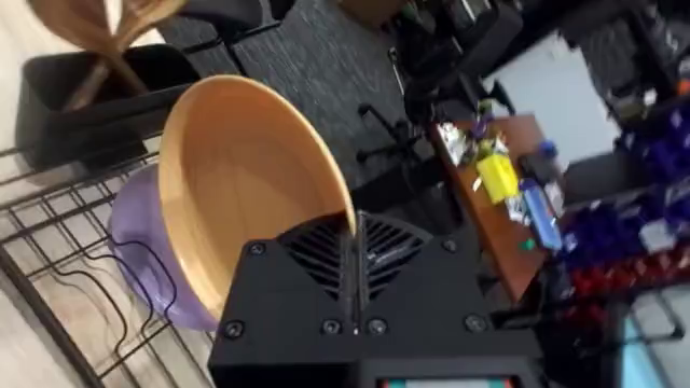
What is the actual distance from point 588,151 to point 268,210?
131.39 inches

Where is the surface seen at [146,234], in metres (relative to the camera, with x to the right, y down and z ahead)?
(-0.207, 0.047, 0.400)

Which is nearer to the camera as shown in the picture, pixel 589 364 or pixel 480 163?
pixel 480 163

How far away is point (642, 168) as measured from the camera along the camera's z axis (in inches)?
77.44

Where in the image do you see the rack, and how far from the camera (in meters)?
(43, 274), 0.364 meters

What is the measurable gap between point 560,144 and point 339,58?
1.833 m

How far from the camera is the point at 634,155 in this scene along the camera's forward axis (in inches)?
83.76

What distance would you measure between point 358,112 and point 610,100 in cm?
186.6

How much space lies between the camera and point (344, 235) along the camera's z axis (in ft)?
0.560

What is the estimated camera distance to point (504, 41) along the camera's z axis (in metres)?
2.100

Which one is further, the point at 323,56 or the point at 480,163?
the point at 323,56

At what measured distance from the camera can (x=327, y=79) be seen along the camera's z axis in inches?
102.00

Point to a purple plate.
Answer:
[146,264]

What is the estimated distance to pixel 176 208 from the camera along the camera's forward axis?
0.810 ft

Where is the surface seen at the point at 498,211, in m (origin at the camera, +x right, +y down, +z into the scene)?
(0.586, 0.092, 1.554)

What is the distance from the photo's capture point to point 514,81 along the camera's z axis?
10.407 feet

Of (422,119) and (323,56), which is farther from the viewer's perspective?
(323,56)

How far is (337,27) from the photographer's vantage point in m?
2.993

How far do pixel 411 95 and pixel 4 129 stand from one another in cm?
210.1
